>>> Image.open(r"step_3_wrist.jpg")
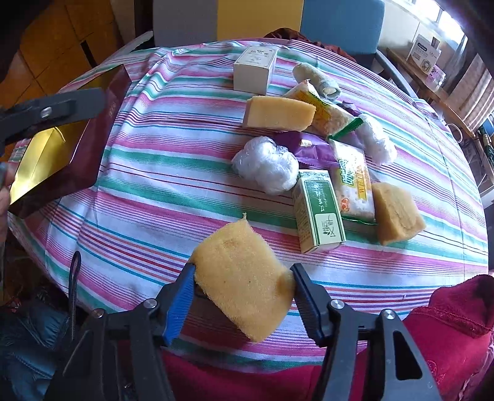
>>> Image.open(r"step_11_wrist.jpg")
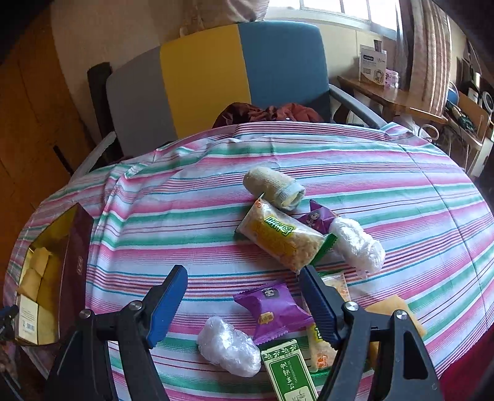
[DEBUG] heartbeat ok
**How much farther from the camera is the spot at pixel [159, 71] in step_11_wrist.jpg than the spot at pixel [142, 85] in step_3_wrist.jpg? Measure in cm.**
37.8

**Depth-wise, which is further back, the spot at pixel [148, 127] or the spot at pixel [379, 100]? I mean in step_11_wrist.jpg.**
spot at pixel [148, 127]

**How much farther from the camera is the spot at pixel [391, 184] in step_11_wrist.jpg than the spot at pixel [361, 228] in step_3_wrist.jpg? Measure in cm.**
8.6

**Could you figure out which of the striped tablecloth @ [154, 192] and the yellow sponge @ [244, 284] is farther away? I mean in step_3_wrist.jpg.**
striped tablecloth

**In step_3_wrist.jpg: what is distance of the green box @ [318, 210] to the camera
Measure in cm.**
14.7

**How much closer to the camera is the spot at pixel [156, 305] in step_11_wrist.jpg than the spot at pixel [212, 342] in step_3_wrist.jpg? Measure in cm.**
6.1

